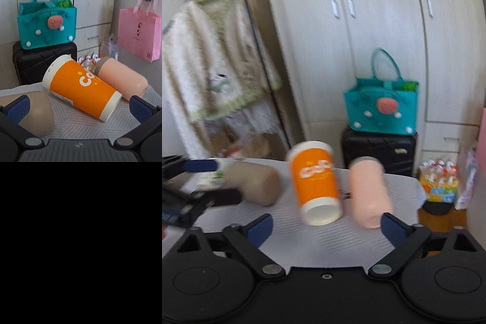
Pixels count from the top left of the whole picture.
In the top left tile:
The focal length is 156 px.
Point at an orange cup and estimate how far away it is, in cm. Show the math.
Position in the image: (81, 87)
Edges: (71, 104), (92, 73)
Size in the image = √((92 - 71)² + (104 - 73)²) = 37 px
True size ≈ 6.7 cm
Depth = focal length · true size / size in the image = 156 · 6.7 / 37 = 28.2 cm
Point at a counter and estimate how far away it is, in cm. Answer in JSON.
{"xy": [80, 125], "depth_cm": 26.4}
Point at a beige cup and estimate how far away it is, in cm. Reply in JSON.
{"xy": [38, 115], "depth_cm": 21.1}
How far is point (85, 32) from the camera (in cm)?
110.9
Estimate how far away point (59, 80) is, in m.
0.275
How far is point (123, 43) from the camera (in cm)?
99.8
